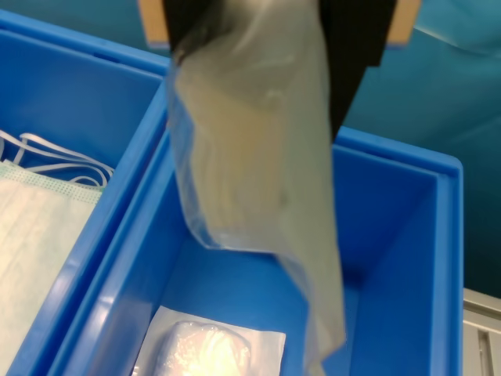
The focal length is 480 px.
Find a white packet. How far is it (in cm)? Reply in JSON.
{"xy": [183, 342], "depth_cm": 27.5}
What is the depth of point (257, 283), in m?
0.350
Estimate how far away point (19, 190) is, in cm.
35.8
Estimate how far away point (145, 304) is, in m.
0.274
